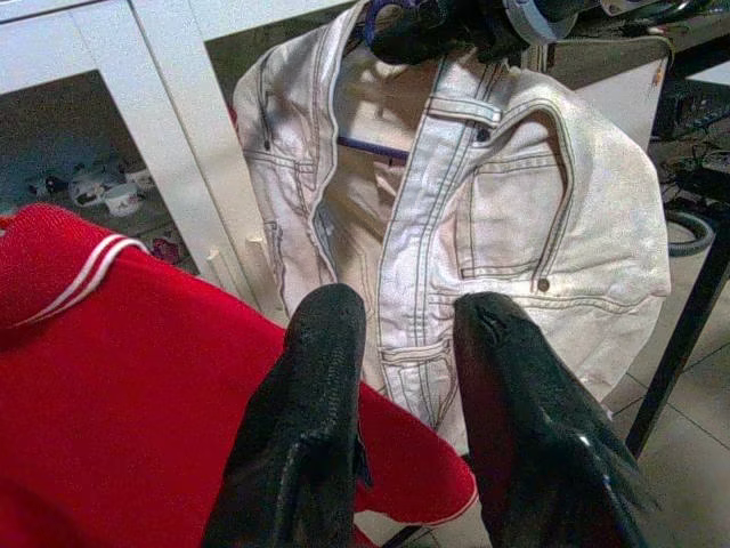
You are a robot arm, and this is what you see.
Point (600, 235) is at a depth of 306 millimeters.
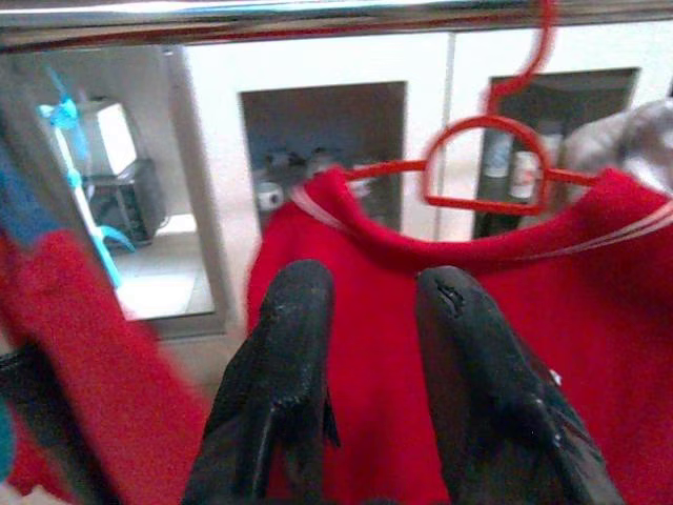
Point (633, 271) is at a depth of 231 millimeters.
